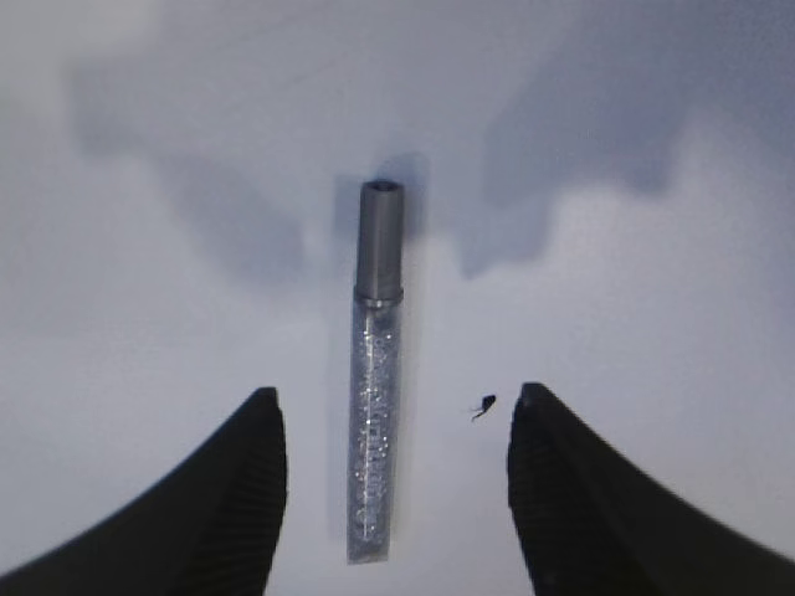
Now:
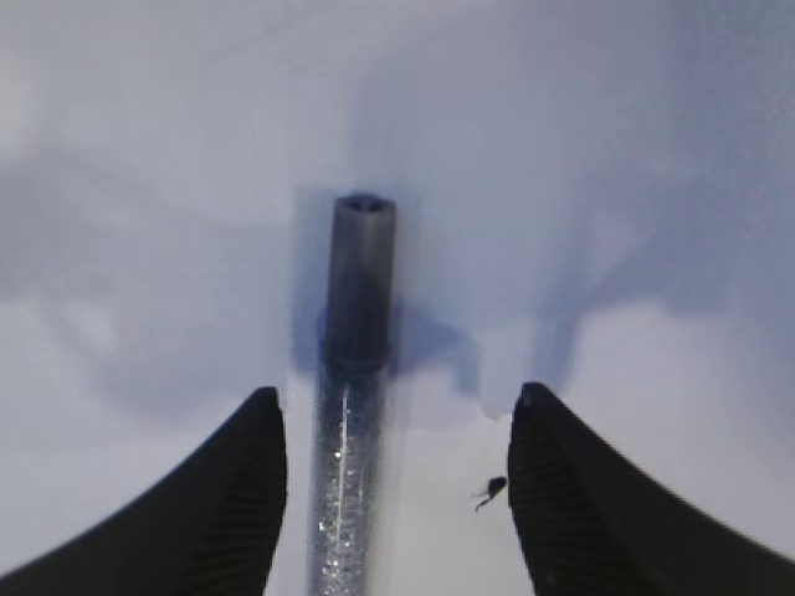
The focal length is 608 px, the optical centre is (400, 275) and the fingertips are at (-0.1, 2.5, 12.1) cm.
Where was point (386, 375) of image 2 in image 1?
[401, 311]
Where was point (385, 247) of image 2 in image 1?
[398, 216]
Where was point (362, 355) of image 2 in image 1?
[382, 297]
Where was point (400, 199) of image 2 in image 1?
[409, 180]
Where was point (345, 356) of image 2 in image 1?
[370, 297]
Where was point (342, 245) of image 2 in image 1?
[367, 215]
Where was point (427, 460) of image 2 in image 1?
[436, 381]
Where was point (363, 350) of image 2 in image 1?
[382, 294]
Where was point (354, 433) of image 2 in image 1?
[378, 352]
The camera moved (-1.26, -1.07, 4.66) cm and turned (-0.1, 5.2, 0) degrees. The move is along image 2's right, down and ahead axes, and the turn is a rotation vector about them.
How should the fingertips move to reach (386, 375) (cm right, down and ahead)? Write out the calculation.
Same point in image 1: (401, 311)
Lens distortion: small
With the camera's turn undone = (401, 311) rotated by (0.1, -5.2, 0) degrees = (346, 310)
Parallax in y = 310 − 375 = -65 px
Pixels from centre = 310 − 275 = 35 px
Depth = (focal length × move down − pixels from centre × move ahead) / parallax = (608 × (-1.07) − 35 × 4.66) / (-65) = (-650.56 − 163.1) / (-65) = -813.66 / (-65) = 12.5 cm
Right of the camera = (x − centre x) × depth / focal length = (386 − 400) × 12.5 / 608 = -0.3 cm
Down from the camera = (y − centre y) × depth / focal length = (375 − 275) × 12.5 / 608 = 2.1 cm
From the fingertips = (right, down, depth) − fingertips = (-0.3, 2.1, 12.5) − (-0.1, 2.5, 12.1) = (-0.2, -0.4, 0.4) cm
Would closing now pinch that exact spot? maybe
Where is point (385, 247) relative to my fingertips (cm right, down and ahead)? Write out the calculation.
Same point in image 1: (398, 216)
Lens distortion: small
With the camera's turn undone = (398, 216) rotated by (0.1, -5.2, 0) degrees = (343, 215)
Parallax in x = 343 − 385 = -42 px
Pixels from centre = 343 − 400 = -57 px
Depth = (focal length × move right − pixels from centre × move ahead) / parallax = (608 × (-1.26) − (-57) × 4.66) / (-42) = (-766.08 − (-265.62)) / (-42) = -500.46 / (-42) = 11.9 cm
Right of the camera = (x − centre x) × depth / focal length = (385 − 400) × 11.9 / 608 = -0.3 cm
Down from the camera = (y − centre y) × depth / focal length = (247 − 275) × 11.9 / 608 = -0.5 cm
From the fingertips = (right, down, depth) − fingertips = (-0.3, -0.5, 11.9) − (-0.1, 2.5, 12.1) = (-0.2, -3.0, -0.2) cm
Would closing now pinch that exact spot? no
